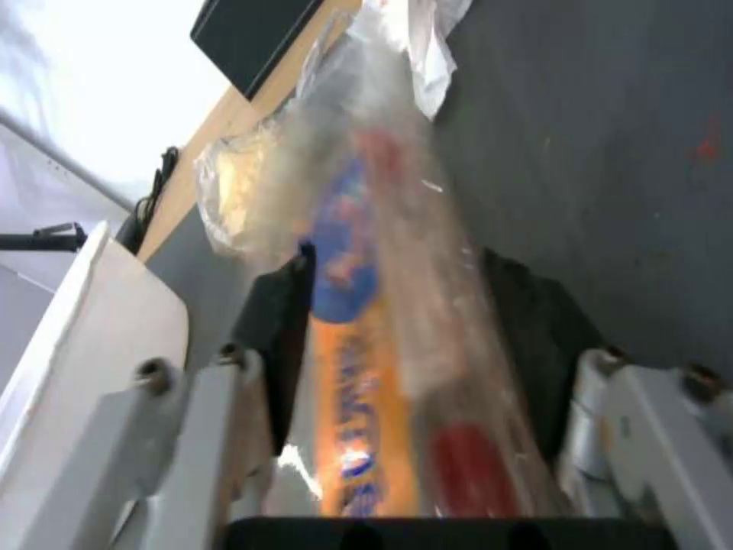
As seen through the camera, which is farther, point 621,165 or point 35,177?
point 35,177

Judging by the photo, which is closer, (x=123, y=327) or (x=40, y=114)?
(x=123, y=327)

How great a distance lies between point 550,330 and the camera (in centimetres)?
9.1

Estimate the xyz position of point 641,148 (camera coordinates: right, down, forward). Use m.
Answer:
(0.102, -0.035, 0.139)

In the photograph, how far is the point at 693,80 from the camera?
136 millimetres

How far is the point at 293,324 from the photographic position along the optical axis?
10.5cm

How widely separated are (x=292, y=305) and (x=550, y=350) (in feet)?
0.223

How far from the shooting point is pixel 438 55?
0.705 feet

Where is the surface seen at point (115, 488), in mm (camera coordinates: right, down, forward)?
(-44, 28, 64)

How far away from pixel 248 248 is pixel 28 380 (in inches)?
12.03

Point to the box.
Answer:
(397,320)

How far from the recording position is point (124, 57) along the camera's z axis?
670 millimetres

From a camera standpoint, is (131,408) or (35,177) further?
(35,177)

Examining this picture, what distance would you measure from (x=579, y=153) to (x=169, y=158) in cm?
80.3

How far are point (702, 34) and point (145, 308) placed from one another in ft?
1.209

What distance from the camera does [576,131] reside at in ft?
0.524

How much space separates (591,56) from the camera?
0.552 feet

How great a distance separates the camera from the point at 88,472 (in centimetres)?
6.2
